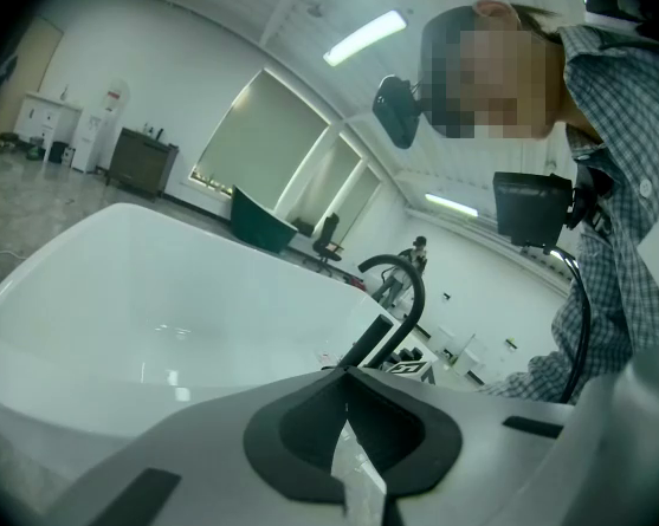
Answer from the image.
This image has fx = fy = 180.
Q: What distance separates point [264, 306] from the camera?
A: 1.9 meters B: 1.0 meters
A: B
Q: From point [327, 258], how far is point [257, 284]?
A: 0.6 meters B: 1.4 meters C: 3.1 meters D: 0.3 meters
A: C
Q: How far away does point [338, 229] sit from the point where this was shot?
A: 4.6 meters B: 2.7 meters C: 7.9 meters
A: A
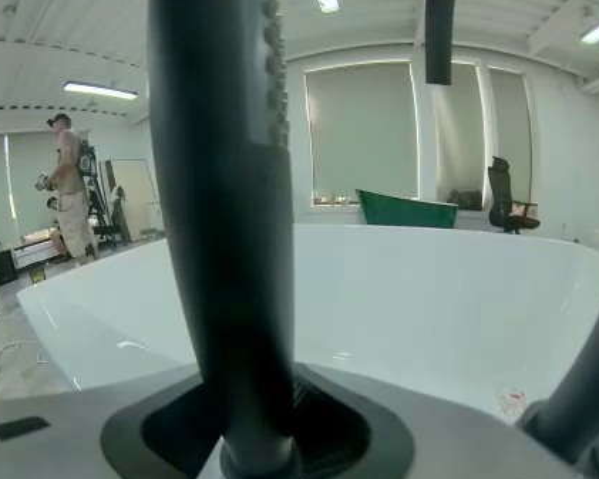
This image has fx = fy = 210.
Q: What distance separates point [330, 101] from the camera?
A: 6.8 meters B: 3.4 meters
A: B
Q: From point [330, 101], how far is point [420, 91]?
A: 1.4 meters B: 0.7 meters
A: A
Q: How far away does point [399, 85] sit from the point where this was shot?
A: 3.0 meters B: 5.9 meters
A: A
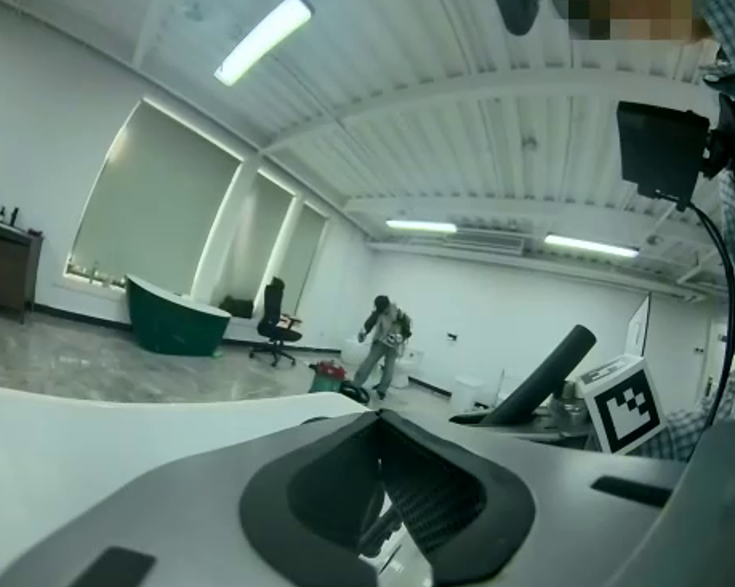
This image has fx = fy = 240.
Q: What distance separates point [505, 250] from the camera?
A: 10.2 meters B: 3.8 meters C: 6.2 meters D: 16.5 meters
A: B
Q: From point [505, 250], how far is point [327, 269]?
A: 3.4 meters B: 2.1 meters
A: A
Q: How far away does point [569, 309] sit from the point where this was shot?
A: 0.4 meters B: 1.7 meters C: 0.8 meters D: 3.6 meters
A: D
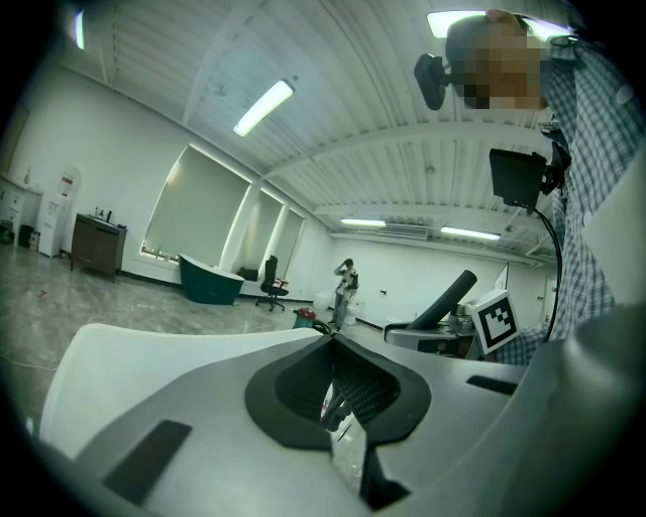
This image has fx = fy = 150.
Q: What distance separates point [373, 331] from the camera?
A: 4.0 meters B: 2.1 meters
A: A
Q: From point [316, 129], how far is point [373, 331]?
A: 3.5 meters B: 4.9 meters
A: B
Q: How far away does point [374, 152] sit from the point where this was shot?
A: 2.1 meters B: 0.4 meters C: 0.2 meters D: 1.0 meters
A: A
